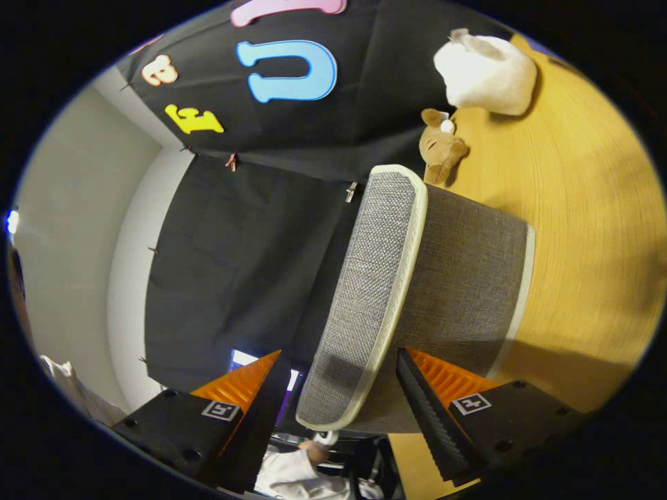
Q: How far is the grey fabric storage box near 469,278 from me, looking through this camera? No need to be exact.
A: 14 centimeters
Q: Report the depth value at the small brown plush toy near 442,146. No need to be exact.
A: 37 centimeters
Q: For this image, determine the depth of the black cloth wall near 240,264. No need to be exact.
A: 103 centimeters
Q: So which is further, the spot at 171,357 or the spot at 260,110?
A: the spot at 171,357
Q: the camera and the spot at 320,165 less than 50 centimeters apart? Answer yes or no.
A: no
